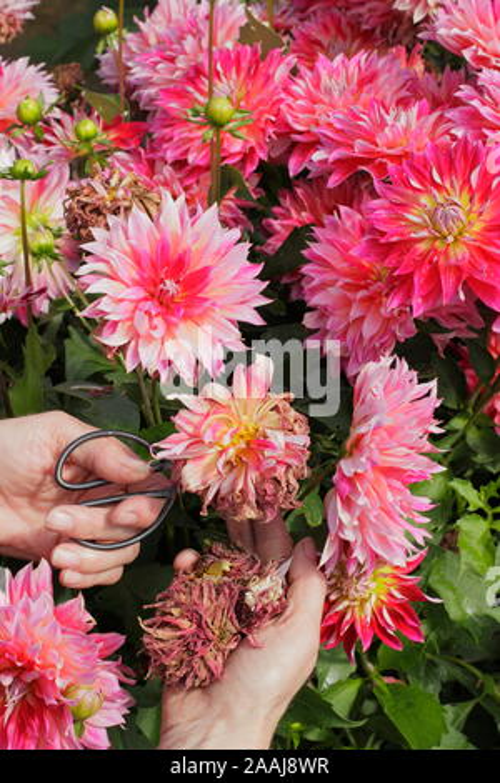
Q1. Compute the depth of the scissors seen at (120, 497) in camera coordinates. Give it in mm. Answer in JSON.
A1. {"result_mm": 1024}

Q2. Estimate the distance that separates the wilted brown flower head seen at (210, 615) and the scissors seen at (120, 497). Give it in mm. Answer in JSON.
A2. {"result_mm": 108}

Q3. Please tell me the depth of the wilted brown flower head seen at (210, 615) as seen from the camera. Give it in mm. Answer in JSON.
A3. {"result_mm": 968}

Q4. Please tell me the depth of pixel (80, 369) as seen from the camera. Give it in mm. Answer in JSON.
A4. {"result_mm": 1172}

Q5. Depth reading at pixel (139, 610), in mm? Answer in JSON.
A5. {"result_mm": 1117}

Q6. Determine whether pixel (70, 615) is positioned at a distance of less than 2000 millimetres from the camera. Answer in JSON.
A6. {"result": true}

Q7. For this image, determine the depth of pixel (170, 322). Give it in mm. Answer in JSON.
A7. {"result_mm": 991}

